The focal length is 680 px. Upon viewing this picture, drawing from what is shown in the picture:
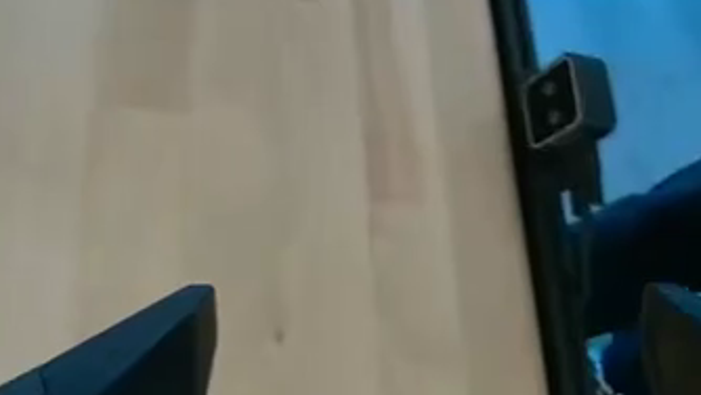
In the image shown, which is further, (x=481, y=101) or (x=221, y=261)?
(x=481, y=101)

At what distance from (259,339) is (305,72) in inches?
5.86

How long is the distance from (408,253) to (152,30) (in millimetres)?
179

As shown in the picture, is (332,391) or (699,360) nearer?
(699,360)

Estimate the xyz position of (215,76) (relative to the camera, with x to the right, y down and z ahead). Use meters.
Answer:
(-0.071, -0.064, 0.360)

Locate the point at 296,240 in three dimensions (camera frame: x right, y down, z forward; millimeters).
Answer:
(-27, 22, 343)

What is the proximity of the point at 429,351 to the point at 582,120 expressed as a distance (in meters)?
0.15

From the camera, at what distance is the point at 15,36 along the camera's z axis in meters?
0.33

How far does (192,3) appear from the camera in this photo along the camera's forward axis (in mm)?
370

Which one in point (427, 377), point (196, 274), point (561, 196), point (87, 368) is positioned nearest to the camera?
point (87, 368)

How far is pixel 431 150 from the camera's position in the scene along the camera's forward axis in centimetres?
38.8

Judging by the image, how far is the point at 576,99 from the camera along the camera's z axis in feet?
1.20

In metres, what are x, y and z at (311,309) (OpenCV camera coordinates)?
(-0.019, 0.055, 0.334)

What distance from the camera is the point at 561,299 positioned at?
0.38m

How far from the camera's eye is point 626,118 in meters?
1.59

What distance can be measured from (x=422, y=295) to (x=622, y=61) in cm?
148.5

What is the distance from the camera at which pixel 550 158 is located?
1.293 ft

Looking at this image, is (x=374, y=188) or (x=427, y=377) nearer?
(x=427, y=377)

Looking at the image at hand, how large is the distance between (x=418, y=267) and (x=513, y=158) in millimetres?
98

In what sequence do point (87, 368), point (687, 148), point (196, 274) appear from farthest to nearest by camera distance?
point (687, 148), point (196, 274), point (87, 368)

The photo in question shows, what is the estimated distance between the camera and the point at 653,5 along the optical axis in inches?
69.21

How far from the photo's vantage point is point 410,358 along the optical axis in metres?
0.34

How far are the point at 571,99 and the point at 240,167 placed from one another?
0.18m
